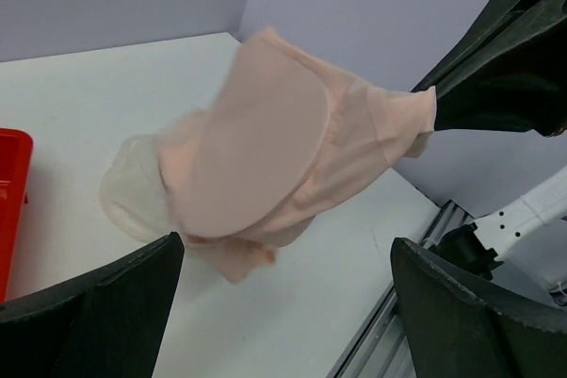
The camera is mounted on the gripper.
Prompt: L/R offset to the red tray at (15, 142) from the tips, in meters? A rough figure will do.
Response: 0.33 m to the left

Prompt: Along the gripper's axis, how far is the red tray at (15, 142) ahead of the jaws, in meters? A rough figure will do.
Response: 0.24 m

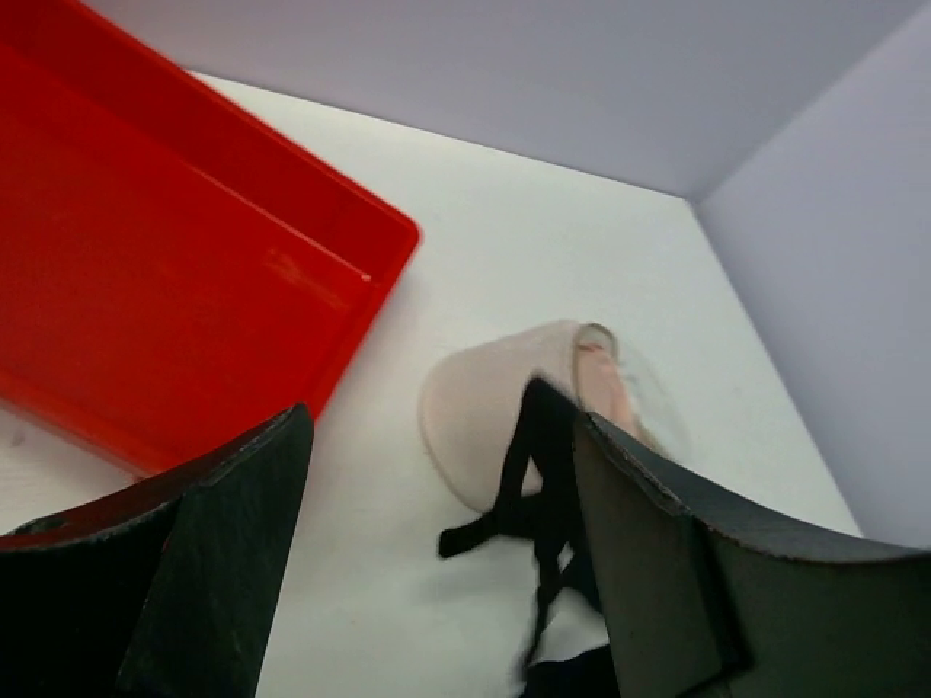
Prompt: L/R offset to the red tray at (198, 275) from the tips, in meters? A rough figure will do.
Response: 0.21 m to the left

Prompt: Along the gripper's axis, how far is the red tray at (198, 275) ahead of the jaws, in meters? A rough figure will do.
Response: 0.25 m

